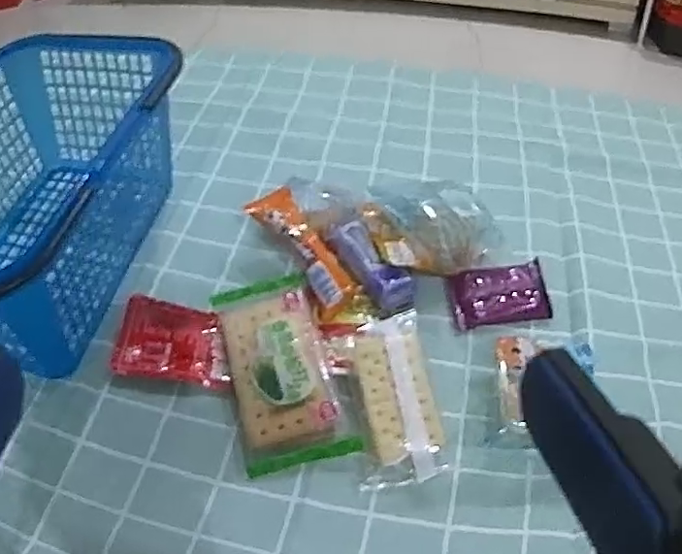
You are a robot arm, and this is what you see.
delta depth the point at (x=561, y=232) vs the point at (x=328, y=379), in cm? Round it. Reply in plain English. Approximately 11 centimetres.
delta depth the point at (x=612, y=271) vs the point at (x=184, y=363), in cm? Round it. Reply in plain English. Approximately 6 centimetres.
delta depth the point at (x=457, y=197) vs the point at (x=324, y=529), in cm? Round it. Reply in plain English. Approximately 11 centimetres.
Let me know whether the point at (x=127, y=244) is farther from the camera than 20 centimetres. Yes
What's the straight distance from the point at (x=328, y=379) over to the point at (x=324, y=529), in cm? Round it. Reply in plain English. Straight line: 9 centimetres.
